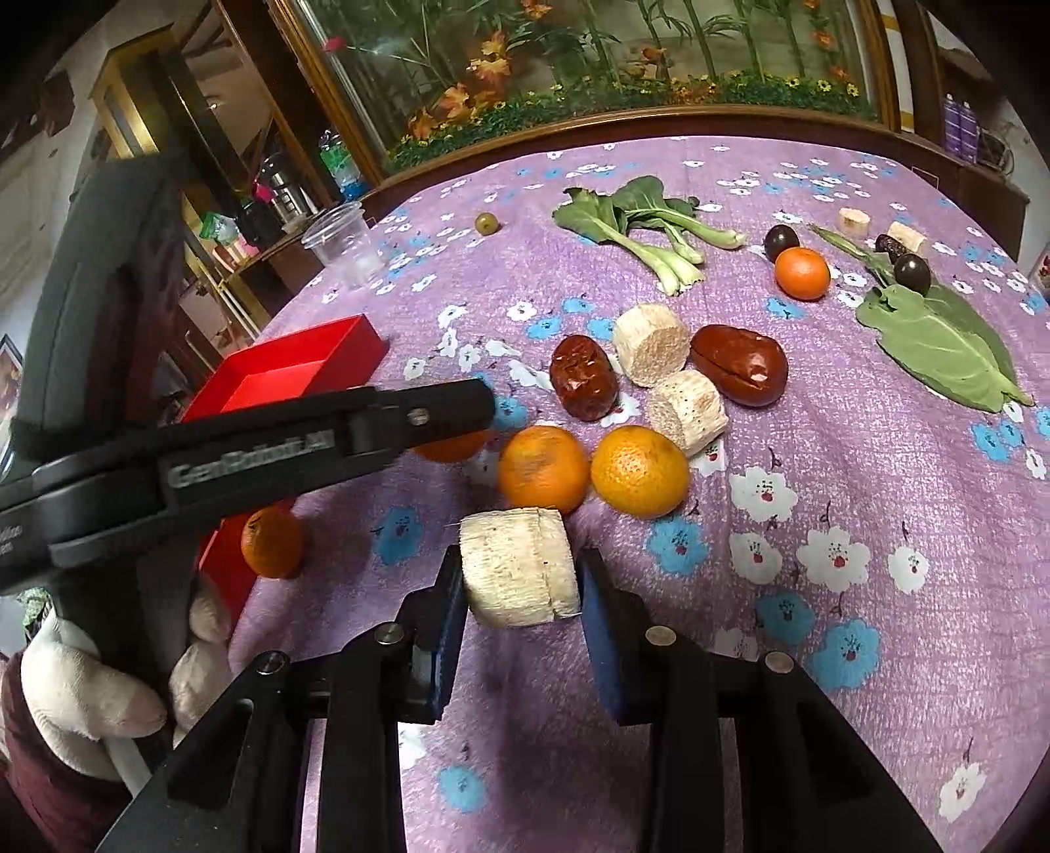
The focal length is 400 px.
Toward the red box seen at 294,374, does the green olive seen at 485,224 need to move up or down in the image?
=> down
Toward the red box seen at 294,374: must the pale ridged cylinder chunk seen at 519,568 shift left or right in the frame?
=> left
Is the pale ridged cylinder chunk seen at 519,568 narrow enough for fingers limited to a 7 cm opening?
=> Yes
Camera directions only: what left/right, up/down and forward/back move takes the green olive seen at 485,224 to the pale ridged cylinder chunk seen at 519,568? I need it in centimetres. Round it.
=> 3 right, 26 down, 24 back
Against the pale ridged cylinder chunk seen at 519,568, is the red box seen at 294,374 nearer to or farther from the camera? Reply closer or farther.
=> farther
